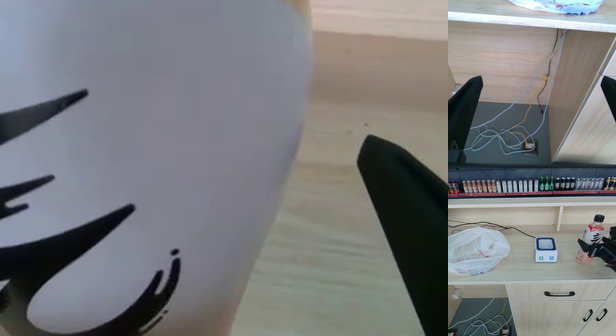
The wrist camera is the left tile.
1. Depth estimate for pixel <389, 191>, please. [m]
0.113m.
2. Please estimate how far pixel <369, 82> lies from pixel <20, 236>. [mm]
378mm.
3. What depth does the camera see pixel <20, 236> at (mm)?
55mm.
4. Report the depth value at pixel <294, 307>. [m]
0.225m.
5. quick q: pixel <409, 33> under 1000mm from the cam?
Yes.
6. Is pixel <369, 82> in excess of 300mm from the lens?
Yes.
